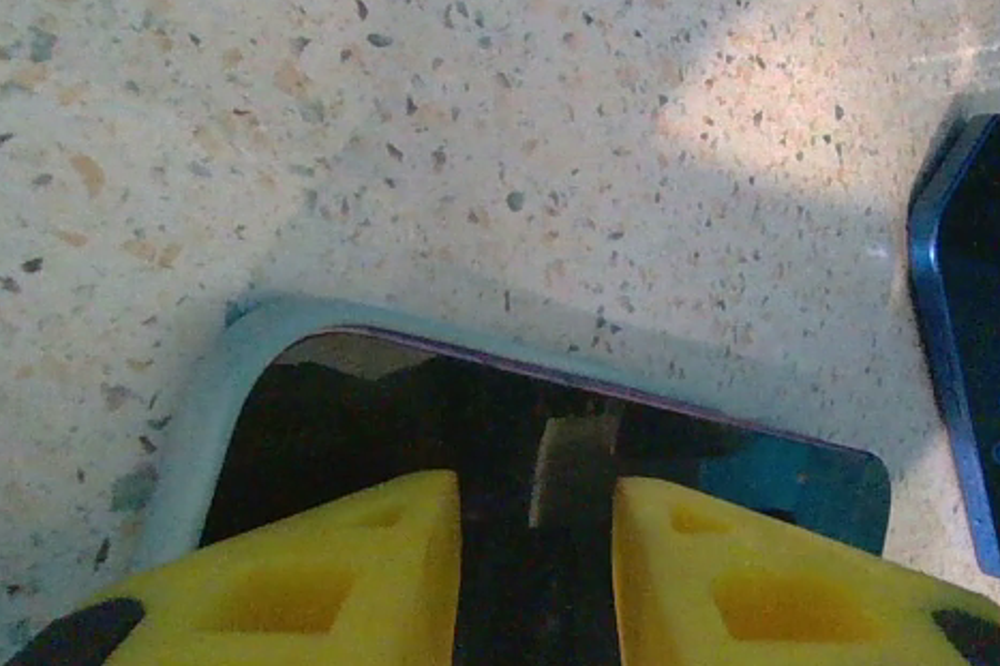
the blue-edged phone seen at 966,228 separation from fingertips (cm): 19
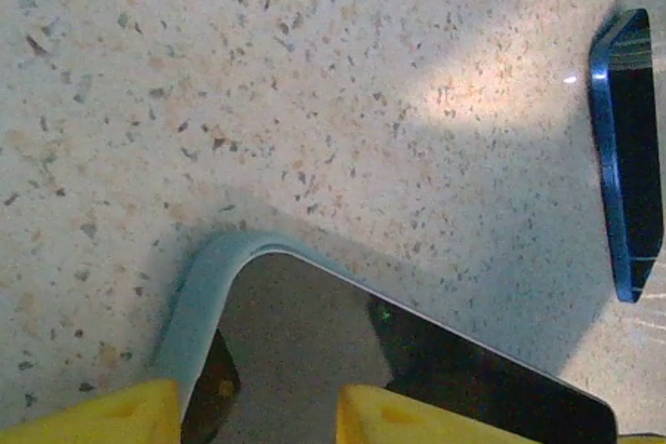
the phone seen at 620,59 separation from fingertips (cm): 27
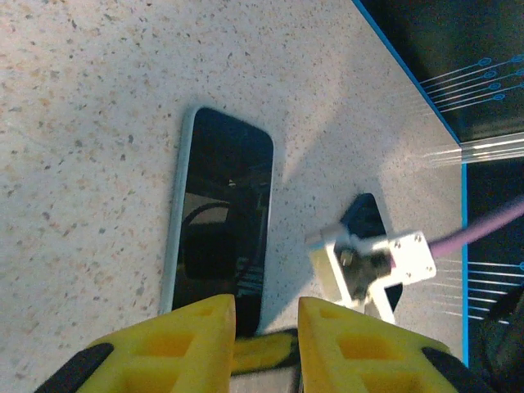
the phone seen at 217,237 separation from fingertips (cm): 12
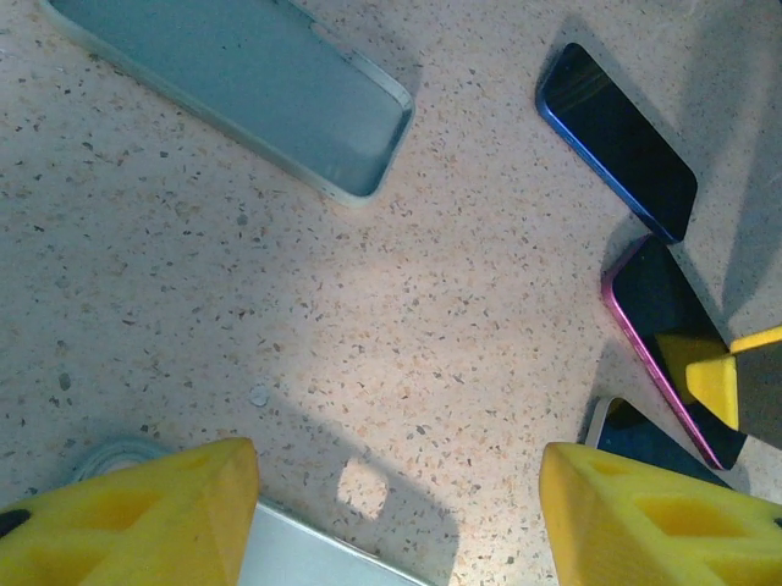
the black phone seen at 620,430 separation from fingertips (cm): 20
